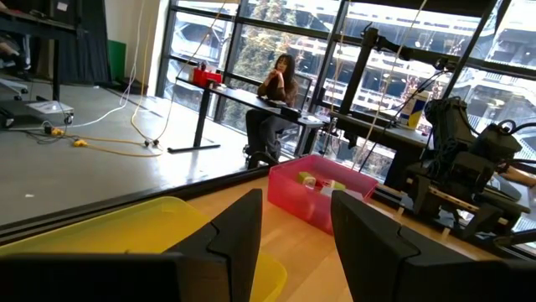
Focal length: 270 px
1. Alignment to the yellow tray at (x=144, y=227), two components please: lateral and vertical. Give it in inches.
left by 6.5 inches and down by 5.6 inches
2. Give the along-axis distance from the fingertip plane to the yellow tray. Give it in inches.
7.2 inches
